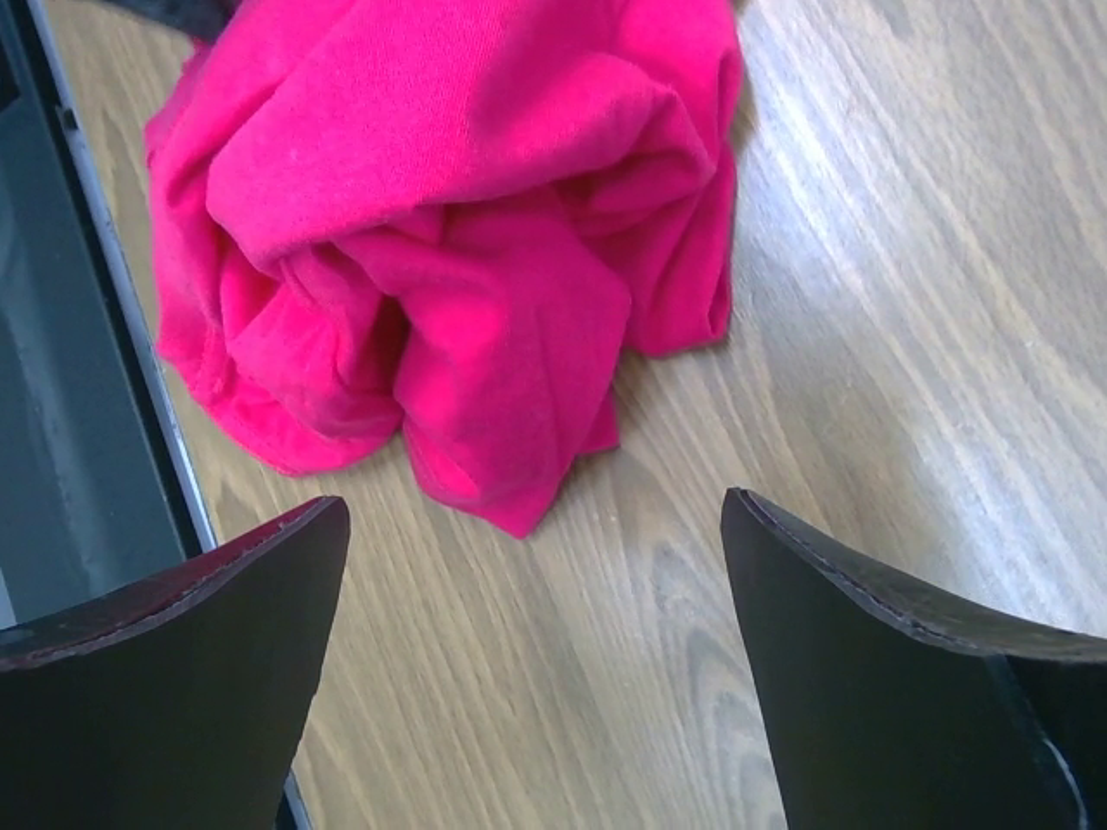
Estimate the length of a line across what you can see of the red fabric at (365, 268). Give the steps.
Real size ~ 18.6 cm
Edge pixels: (154, 268), (727, 268)
Apparent size = 727 - 154 = 573 px
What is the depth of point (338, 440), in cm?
24.1
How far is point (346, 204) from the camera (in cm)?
14.4
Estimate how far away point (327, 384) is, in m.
0.192
